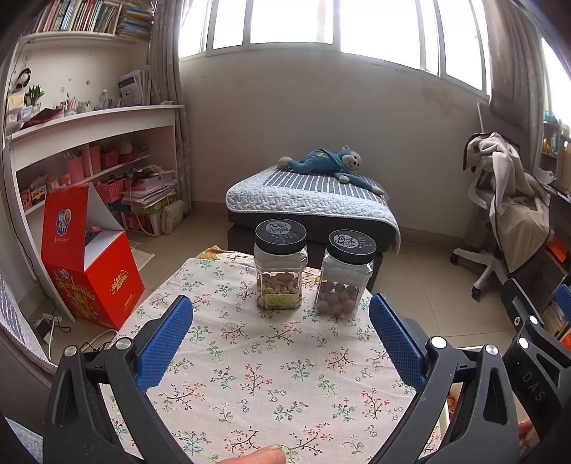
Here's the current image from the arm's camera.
The camera sees point (225,94) at a depth of 105.5 cm.
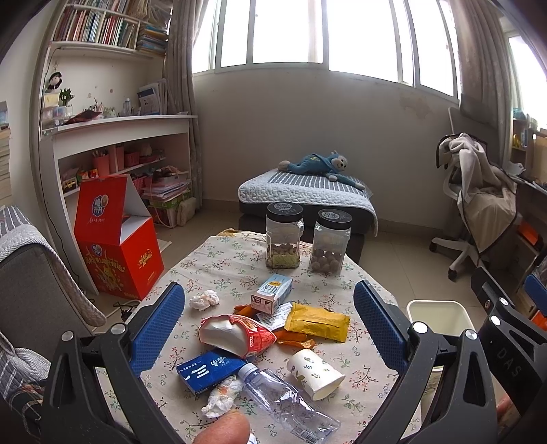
The camera sees point (230,107) at a depth of 127.0 cm.
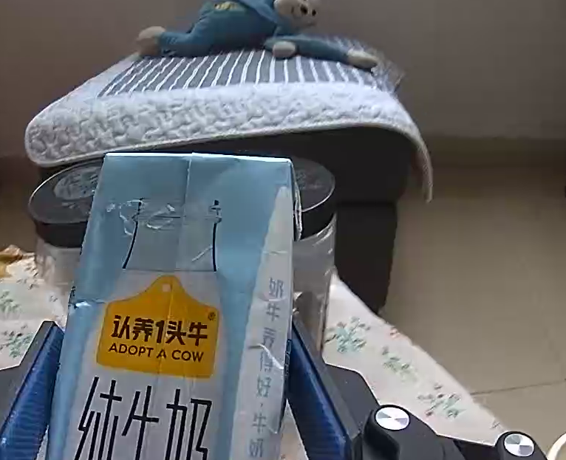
The camera sees point (225,178) at a depth of 10.6 cm.
